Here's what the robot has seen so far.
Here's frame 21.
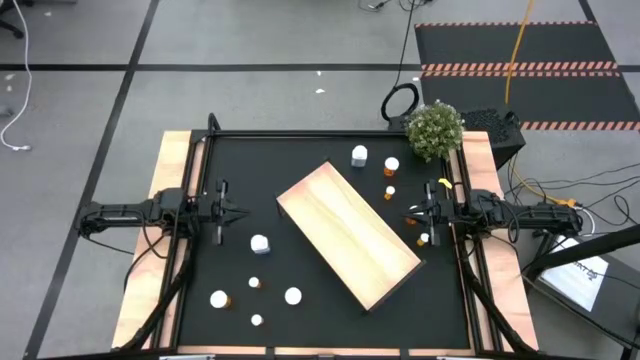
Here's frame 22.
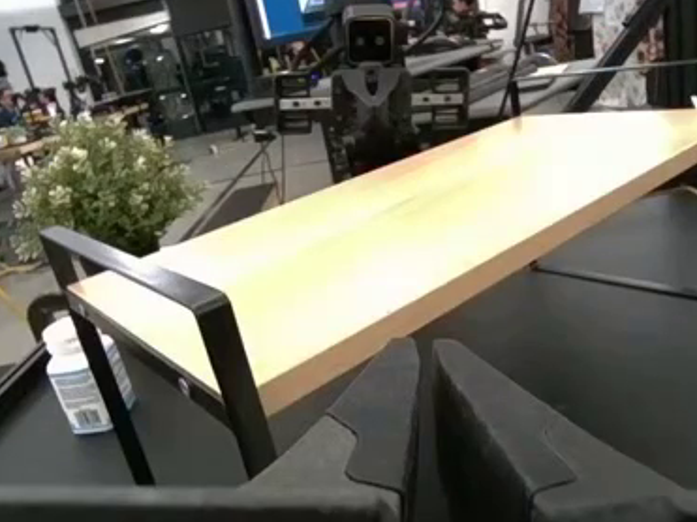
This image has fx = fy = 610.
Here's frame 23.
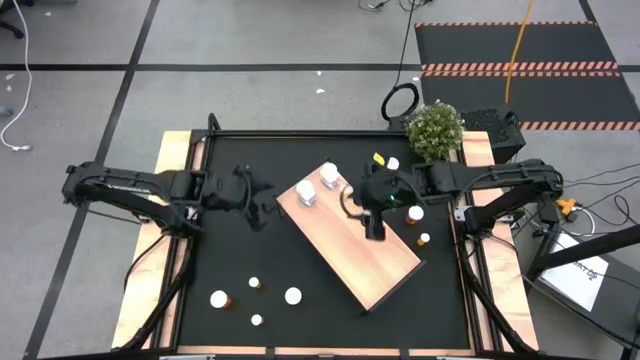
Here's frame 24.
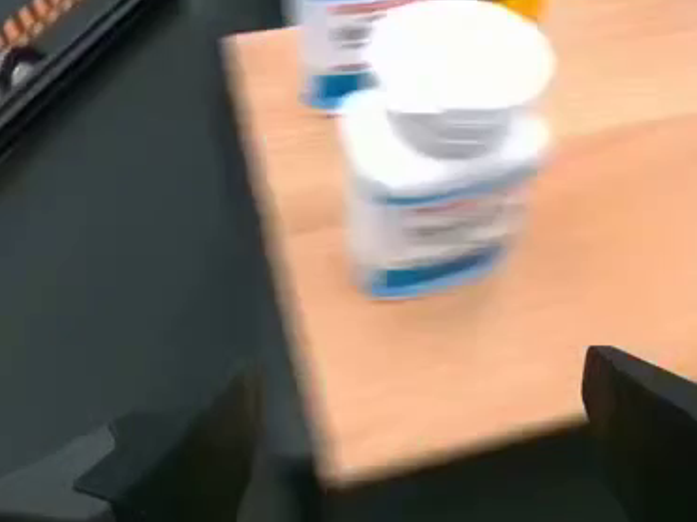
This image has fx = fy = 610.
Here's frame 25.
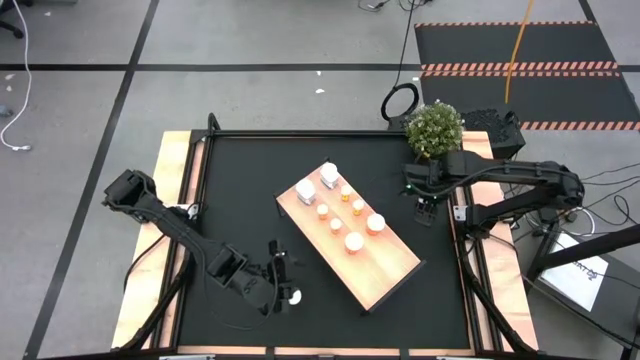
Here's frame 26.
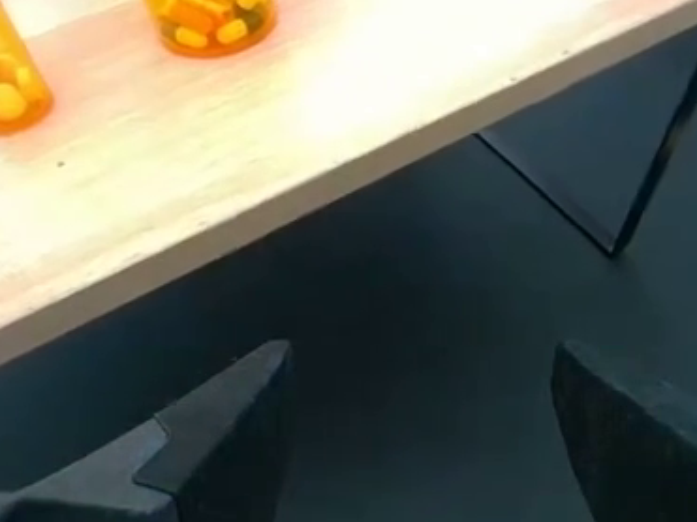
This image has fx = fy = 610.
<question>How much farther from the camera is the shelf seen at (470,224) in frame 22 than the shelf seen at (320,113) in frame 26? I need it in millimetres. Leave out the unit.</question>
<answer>129</answer>
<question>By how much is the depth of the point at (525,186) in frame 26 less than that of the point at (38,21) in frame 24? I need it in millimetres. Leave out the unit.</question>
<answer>1394</answer>
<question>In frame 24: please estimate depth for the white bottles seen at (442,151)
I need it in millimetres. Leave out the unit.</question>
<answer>145</answer>
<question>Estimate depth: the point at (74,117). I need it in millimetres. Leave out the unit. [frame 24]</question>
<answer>443</answer>
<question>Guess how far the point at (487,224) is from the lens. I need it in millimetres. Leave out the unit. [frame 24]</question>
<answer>177</answer>
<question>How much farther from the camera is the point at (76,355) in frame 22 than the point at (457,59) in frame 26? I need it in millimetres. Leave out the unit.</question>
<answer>276</answer>
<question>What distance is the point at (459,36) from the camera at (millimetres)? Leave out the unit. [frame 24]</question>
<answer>145</answer>
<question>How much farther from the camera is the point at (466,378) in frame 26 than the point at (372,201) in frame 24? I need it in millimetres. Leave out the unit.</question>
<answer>119</answer>
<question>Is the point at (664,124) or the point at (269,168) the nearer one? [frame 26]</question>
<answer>point at (269,168)</answer>
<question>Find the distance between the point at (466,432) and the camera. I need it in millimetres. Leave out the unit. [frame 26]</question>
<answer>263</answer>
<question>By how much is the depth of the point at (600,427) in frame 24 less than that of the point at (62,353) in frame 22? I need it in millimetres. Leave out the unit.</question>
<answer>361</answer>
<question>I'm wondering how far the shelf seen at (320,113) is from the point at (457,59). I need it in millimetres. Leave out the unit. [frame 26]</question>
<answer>46</answer>
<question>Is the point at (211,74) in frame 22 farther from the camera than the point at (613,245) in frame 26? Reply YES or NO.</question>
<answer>YES</answer>
